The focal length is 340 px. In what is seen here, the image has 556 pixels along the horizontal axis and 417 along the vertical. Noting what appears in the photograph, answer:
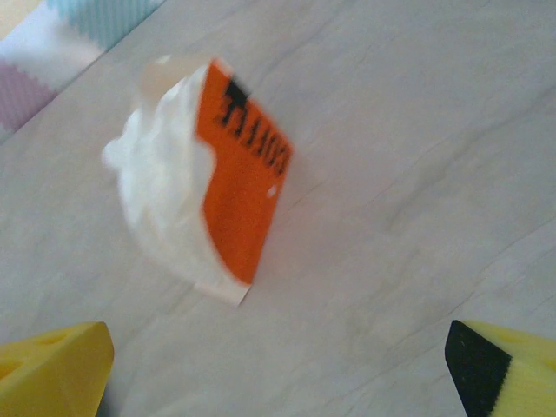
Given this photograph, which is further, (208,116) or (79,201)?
(79,201)

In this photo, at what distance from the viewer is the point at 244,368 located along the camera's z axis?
0.24 meters

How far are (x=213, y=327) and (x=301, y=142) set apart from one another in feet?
0.52

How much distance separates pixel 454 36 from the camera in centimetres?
24.7

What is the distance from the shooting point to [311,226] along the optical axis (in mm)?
250

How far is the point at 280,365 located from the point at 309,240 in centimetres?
8.8

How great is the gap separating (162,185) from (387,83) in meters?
0.18

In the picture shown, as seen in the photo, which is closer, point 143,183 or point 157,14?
point 143,183

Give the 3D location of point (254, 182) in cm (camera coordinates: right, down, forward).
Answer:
(-1.3, -1.9, 23.1)

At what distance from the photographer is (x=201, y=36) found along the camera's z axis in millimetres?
360

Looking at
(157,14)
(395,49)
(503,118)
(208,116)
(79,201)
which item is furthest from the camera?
(157,14)

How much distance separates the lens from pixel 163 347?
0.27 metres

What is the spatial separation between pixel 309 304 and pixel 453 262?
0.312ft

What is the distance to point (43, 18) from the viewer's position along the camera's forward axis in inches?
14.65

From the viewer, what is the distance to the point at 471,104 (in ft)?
0.75

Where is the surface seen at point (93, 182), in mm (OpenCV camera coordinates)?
(-193, -30, 364)

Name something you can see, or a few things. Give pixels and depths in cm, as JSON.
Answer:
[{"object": "matt orange card sleeve", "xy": [239, 195], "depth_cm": 21.9}]

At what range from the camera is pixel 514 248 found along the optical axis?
19.6cm
